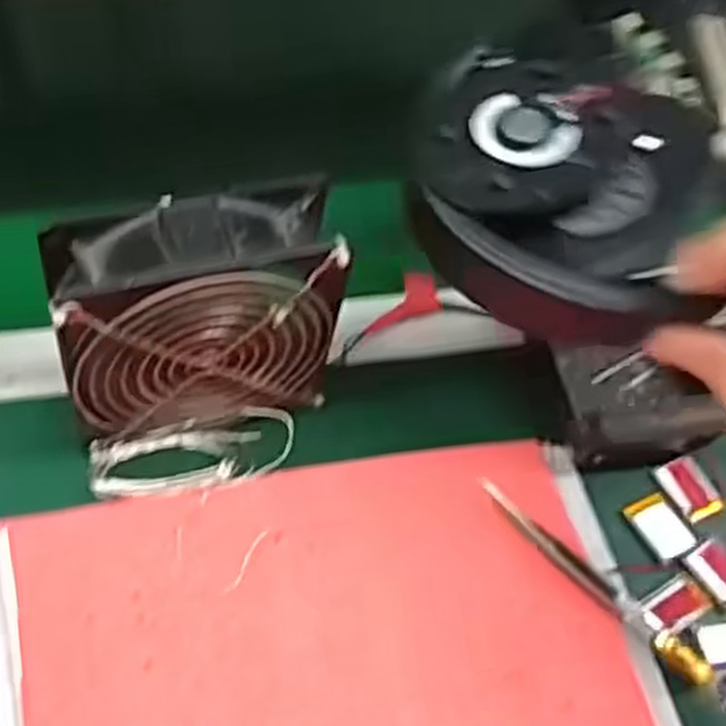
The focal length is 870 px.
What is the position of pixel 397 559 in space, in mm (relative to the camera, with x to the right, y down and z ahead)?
(15, 89, 391)

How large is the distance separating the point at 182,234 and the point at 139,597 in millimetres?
157

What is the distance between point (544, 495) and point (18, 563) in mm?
247

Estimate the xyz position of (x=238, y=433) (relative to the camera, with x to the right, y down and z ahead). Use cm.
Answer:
(-6.2, 3.5, 41.9)

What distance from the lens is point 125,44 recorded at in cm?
81.5

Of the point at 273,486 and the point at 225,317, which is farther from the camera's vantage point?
the point at 273,486

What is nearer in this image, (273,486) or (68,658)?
(68,658)

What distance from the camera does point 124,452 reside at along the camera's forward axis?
39.9cm

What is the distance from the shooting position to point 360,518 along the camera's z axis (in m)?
0.40

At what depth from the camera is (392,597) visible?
0.38 m

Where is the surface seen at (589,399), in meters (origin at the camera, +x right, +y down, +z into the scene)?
(0.114, 0.020, 0.472)

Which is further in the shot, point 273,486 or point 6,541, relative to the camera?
point 273,486

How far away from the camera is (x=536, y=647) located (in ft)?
1.26

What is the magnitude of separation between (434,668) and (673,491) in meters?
0.16

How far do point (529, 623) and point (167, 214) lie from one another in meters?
0.23

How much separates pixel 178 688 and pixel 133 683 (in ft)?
0.06

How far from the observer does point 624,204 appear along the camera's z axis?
350 mm

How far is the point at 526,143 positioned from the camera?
0.36 m

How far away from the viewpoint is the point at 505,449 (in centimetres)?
43.8

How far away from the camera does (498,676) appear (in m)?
0.37
